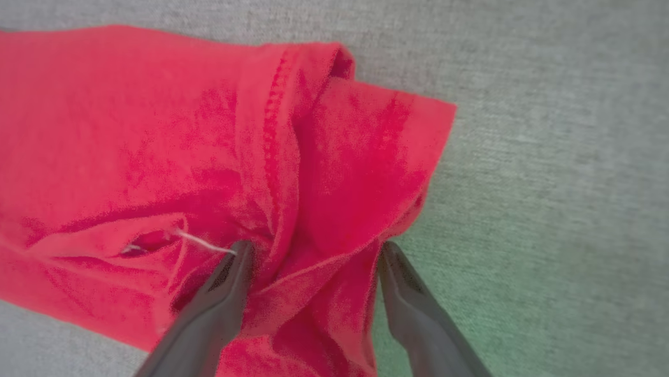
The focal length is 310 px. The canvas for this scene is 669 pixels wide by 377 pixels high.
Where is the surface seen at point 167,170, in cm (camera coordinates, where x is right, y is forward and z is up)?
(-6.2, 11.4, 0.7)

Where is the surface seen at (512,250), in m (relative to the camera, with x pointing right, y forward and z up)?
(0.055, 0.100, -0.019)

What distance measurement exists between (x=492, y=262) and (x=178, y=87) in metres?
0.120

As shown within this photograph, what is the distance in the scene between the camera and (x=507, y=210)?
0.100 metres

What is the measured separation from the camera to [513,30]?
0.103 meters

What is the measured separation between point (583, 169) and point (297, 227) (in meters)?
0.087

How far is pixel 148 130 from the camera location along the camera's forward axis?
115 mm

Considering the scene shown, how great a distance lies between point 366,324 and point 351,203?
0.041 m

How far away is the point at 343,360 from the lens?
0.103 m

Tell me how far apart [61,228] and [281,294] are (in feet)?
0.349

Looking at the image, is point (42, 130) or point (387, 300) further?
point (42, 130)

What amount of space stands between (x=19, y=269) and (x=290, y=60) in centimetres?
16.4

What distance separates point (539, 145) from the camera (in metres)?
0.100

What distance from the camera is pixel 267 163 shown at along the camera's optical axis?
0.092 m

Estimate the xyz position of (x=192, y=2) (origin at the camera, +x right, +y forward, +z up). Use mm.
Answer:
(-56, 127, 73)

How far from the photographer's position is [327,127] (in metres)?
0.097

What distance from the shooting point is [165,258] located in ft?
0.373

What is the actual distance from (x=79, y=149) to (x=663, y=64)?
201 millimetres

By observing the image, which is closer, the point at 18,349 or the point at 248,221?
the point at 248,221

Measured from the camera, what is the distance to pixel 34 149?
0.129m
